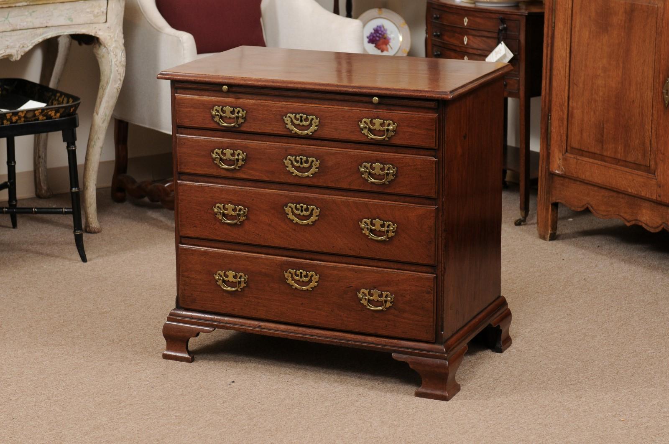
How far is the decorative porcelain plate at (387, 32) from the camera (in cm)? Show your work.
Edge pixels: (363, 33), (410, 33)
Actual span ≈ 21.3 cm
Apparent span = 410 - 363 = 47 px
Focal length ≈ 1590 px
Depth = focal length · actual span / apparent span = 1590 · 21.3 / 47 = 720.6 cm
